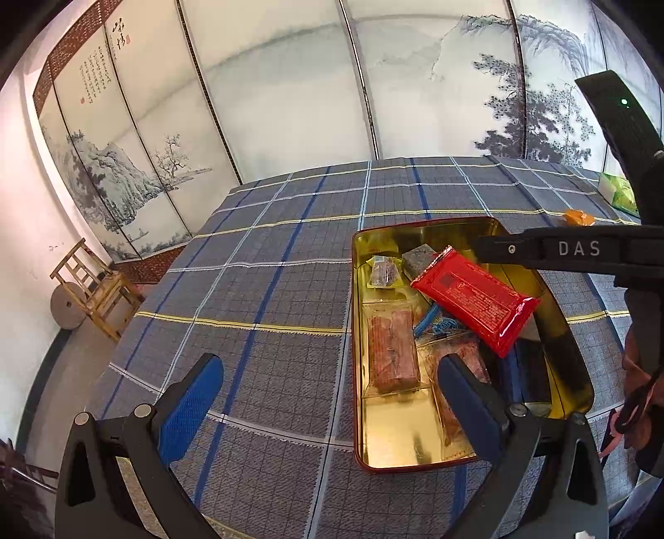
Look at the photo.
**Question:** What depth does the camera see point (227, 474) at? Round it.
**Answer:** The estimated depth of point (227, 474) from the camera is 16 cm.

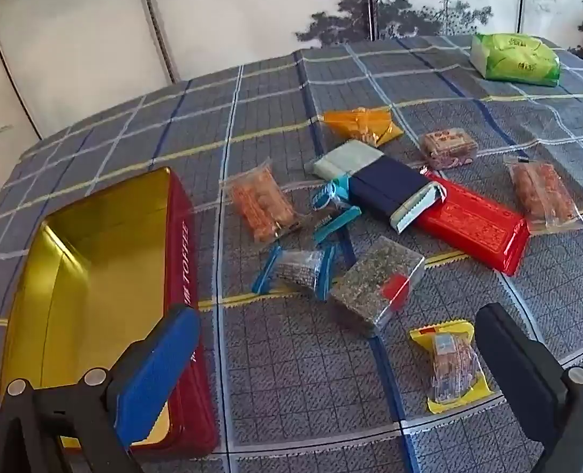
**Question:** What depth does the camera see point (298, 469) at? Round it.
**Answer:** The estimated depth of point (298, 469) from the camera is 15 cm.

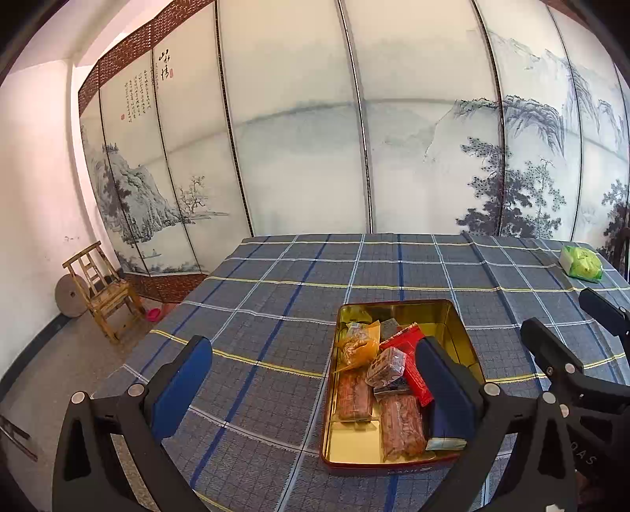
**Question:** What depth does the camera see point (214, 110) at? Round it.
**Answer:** The estimated depth of point (214, 110) from the camera is 75 cm.

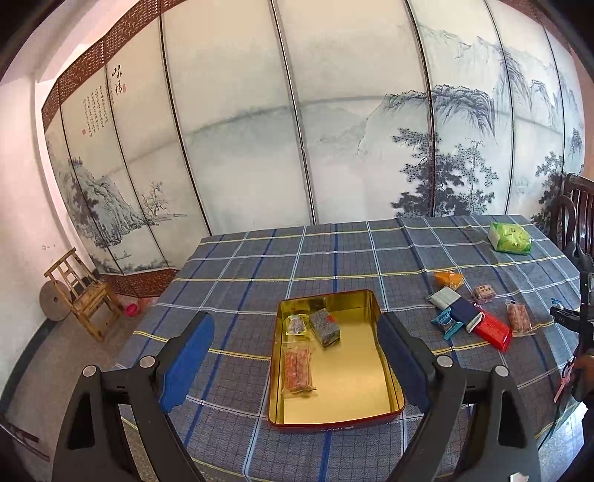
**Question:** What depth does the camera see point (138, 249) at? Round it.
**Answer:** The estimated depth of point (138, 249) from the camera is 122 cm.

